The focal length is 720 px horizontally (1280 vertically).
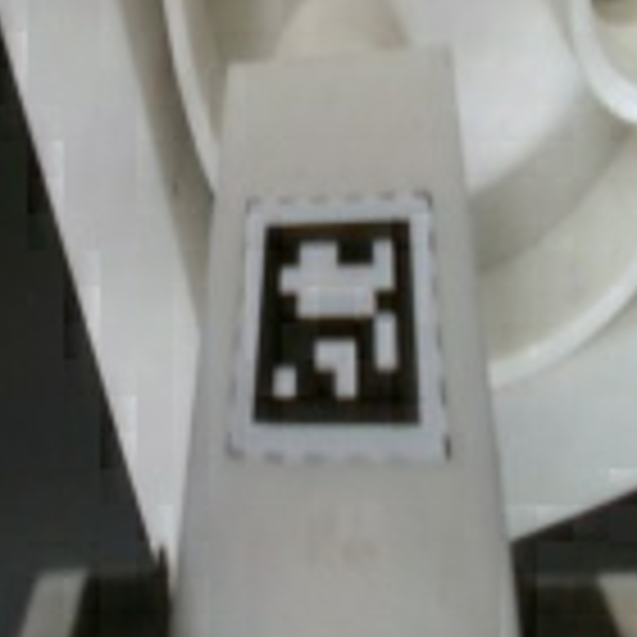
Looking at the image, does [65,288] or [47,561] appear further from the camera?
[47,561]

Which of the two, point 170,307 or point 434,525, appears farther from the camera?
point 170,307

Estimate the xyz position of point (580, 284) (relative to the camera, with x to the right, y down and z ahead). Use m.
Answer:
(0.048, -0.004, 0.135)

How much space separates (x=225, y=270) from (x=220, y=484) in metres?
0.03

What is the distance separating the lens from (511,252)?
148 millimetres

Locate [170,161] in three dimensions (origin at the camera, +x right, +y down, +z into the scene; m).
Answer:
(-0.027, -0.016, 0.127)

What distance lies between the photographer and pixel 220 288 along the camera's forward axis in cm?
9.4

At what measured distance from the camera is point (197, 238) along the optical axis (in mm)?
133

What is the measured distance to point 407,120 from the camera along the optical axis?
104mm

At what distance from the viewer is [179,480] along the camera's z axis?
5.58 inches

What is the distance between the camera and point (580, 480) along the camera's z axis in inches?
5.53

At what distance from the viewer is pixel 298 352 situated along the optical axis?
0.289 feet

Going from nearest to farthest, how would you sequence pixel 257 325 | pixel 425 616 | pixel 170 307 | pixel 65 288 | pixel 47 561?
1. pixel 425 616
2. pixel 257 325
3. pixel 170 307
4. pixel 65 288
5. pixel 47 561

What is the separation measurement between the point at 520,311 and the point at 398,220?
5.3 cm

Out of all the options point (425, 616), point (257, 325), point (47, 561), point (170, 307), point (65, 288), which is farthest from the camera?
point (47, 561)

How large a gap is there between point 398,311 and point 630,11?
74 mm

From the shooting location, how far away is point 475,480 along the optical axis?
0.07 m

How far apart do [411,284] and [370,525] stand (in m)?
0.03

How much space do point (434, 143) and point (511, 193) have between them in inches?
1.99

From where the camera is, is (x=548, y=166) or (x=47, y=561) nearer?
(x=548, y=166)

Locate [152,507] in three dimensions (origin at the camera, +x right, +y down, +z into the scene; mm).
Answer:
(-33, 21, 143)

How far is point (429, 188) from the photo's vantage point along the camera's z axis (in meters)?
0.10

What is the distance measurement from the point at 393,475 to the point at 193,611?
0.02 meters
